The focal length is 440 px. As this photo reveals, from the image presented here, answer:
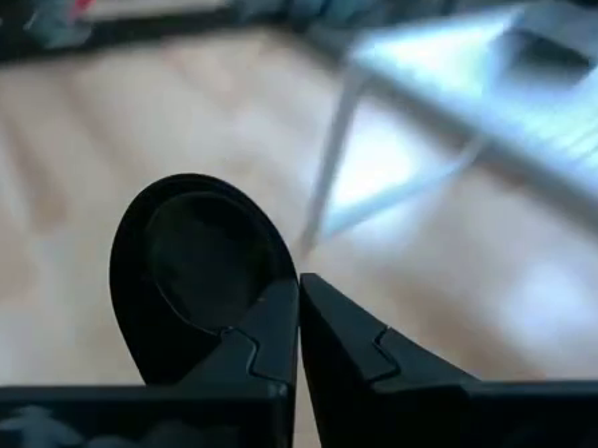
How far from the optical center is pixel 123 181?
14.06 inches

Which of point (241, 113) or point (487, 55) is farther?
point (241, 113)

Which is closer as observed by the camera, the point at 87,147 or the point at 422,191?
the point at 87,147

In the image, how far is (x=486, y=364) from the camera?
0.292 metres

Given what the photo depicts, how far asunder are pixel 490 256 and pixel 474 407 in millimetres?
361

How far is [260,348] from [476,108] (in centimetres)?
19.1

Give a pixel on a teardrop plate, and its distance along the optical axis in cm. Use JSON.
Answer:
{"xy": [197, 273], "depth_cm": 12.4}

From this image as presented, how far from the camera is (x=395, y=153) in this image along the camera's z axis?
1.504 ft

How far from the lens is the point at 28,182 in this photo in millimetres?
336

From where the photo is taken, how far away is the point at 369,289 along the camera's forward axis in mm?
320

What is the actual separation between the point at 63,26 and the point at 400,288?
19.22 inches

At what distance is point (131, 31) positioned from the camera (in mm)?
547

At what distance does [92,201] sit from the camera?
0.334m

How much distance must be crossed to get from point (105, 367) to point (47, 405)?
0.781 feet

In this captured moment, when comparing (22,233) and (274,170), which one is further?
(274,170)

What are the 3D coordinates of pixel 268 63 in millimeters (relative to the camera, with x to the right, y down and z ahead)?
(-41, -210, 566)

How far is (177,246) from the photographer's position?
0.126 metres

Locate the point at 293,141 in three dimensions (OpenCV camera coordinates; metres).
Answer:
(-0.006, -0.084, 0.444)
